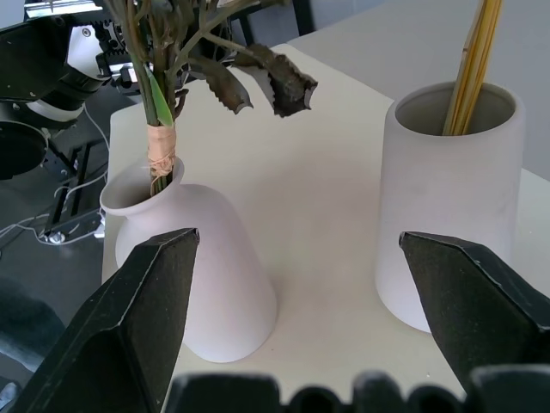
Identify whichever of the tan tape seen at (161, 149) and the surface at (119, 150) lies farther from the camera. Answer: surface at (119, 150)
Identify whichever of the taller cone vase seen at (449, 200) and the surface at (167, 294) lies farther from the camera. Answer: taller cone vase seen at (449, 200)
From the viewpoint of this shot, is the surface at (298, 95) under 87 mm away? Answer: no
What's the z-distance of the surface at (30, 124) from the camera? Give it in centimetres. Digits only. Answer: 29.8
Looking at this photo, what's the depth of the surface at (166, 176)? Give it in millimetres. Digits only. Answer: 178
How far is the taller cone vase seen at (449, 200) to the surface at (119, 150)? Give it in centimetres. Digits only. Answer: 52.2
